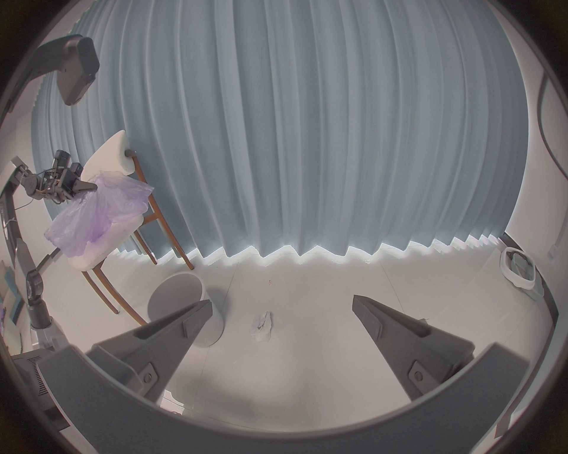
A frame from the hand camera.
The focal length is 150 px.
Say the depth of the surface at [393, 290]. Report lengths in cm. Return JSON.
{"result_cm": 66.6}

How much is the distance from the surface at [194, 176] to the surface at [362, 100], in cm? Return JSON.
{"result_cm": 86.9}

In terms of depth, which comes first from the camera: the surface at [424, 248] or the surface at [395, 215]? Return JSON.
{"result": "surface at [395, 215]"}

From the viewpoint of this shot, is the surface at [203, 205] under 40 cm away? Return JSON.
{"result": false}

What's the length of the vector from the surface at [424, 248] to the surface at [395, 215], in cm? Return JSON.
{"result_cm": 47.5}

